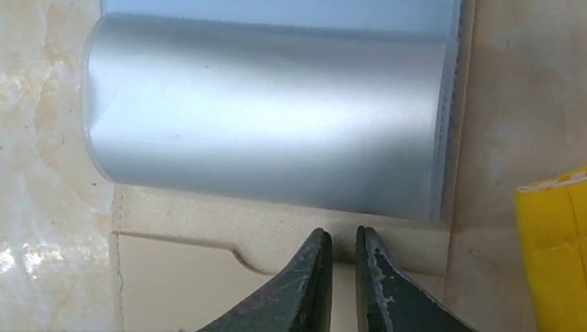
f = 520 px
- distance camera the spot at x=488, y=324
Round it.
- The distance between the lens and the spot at x=488, y=324 is 14cm.
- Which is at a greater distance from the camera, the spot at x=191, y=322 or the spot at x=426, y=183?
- Between the spot at x=191, y=322 and the spot at x=426, y=183, the greater distance from the camera belongs to the spot at x=191, y=322.
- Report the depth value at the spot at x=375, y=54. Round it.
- The spot at x=375, y=54 sits 12cm from the camera.
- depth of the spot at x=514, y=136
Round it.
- The distance between the lens and the spot at x=514, y=136 is 13cm.
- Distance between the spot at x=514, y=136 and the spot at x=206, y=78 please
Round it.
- The Euclidean distance from the spot at x=514, y=136 to the spot at x=206, y=78 measures 8cm.
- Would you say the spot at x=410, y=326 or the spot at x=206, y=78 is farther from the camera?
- Ranking the spot at x=410, y=326 and the spot at x=206, y=78 by depth, the farther comes out as the spot at x=206, y=78.
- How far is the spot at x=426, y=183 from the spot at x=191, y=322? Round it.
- The segment joining the spot at x=426, y=183 and the spot at x=191, y=322 has a length of 10cm.
